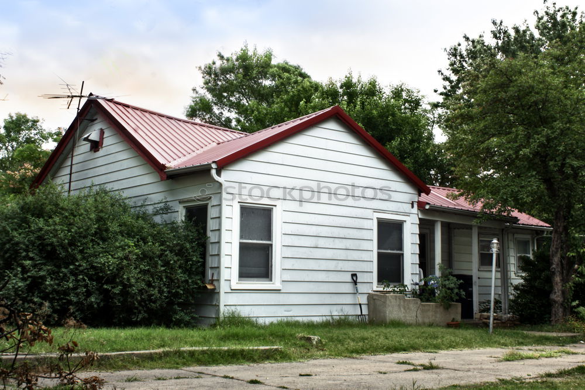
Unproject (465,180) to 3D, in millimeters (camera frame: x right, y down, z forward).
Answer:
(4843, -392, 16812)

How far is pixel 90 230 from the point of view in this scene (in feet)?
35.4

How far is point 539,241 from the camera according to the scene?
73.9 feet

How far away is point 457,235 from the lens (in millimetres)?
19484

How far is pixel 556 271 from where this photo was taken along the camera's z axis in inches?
582

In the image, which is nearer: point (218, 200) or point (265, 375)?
point (265, 375)

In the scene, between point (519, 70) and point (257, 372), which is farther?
point (519, 70)

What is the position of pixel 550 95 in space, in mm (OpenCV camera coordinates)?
(5905, -2274, 13766)

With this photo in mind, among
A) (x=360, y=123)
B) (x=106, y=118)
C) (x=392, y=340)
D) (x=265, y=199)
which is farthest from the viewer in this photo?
(x=360, y=123)

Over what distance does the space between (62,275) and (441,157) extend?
42.4ft

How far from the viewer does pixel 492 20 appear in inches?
1146

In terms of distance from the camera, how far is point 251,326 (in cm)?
1080

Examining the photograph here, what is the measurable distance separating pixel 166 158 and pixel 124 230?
2.27 m

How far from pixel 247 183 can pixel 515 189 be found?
249 inches

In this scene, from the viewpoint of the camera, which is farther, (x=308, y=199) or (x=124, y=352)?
(x=308, y=199)

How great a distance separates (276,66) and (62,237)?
108 feet

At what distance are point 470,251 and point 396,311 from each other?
763 centimetres

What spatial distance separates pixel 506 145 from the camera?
14031 millimetres

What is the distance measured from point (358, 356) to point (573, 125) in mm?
8215

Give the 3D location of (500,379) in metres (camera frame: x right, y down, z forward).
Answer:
(2.30, 2.04, 6.64)

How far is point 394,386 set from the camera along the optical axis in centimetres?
602

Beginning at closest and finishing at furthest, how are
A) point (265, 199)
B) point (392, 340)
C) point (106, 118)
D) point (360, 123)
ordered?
1. point (392, 340)
2. point (265, 199)
3. point (106, 118)
4. point (360, 123)

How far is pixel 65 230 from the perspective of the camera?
1055 centimetres
